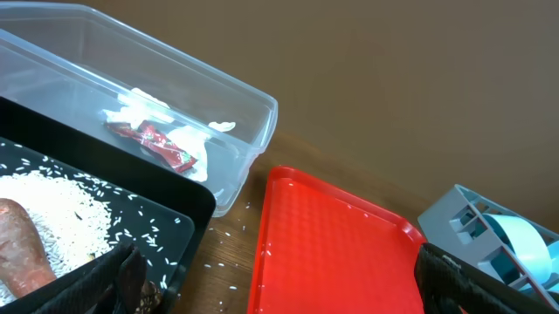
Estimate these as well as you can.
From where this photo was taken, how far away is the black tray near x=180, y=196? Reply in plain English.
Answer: I'd estimate 12.1 inches.
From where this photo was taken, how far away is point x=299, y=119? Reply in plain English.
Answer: I'd estimate 24.4 inches.
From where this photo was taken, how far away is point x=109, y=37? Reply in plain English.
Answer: I'd estimate 16.5 inches.
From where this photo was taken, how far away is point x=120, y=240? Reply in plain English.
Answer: I'd estimate 10.1 inches.
